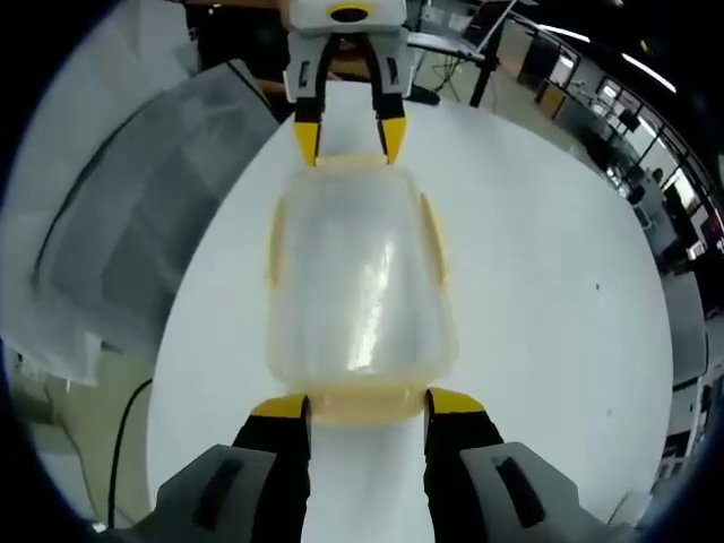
Along the viewing direction, how far away is the container at <360, 283>?

0.193 m

Along the viewing direction, how far away is the spot at pixel <488, 279>?

0.246 m

Along the viewing direction, how far away is the spot at pixel <528, 136>?

0.459 m

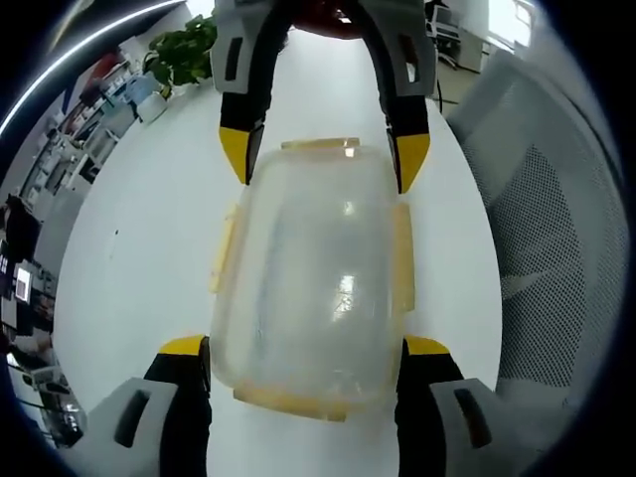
Along the viewing direction, how far away is the spot at pixel <416, 145>?

0.103 m

Along the viewing direction, how far away is the white worktop at <149, 248>?

0.248 m

Along the viewing direction, how far away is the spot at pixel <370, 204>?

0.181 m

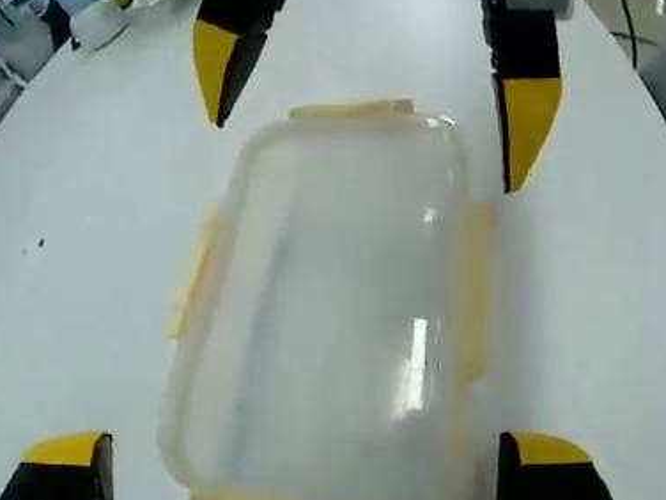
Along the viewing direction, how far away is the spot at pixel <98, 412>?

0.210 m

Along the viewing direction, how far away is the white table at <48, 293>?

0.281 m

Along the viewing direction, how far away is the spot at pixel <422, 78>?

0.280 m

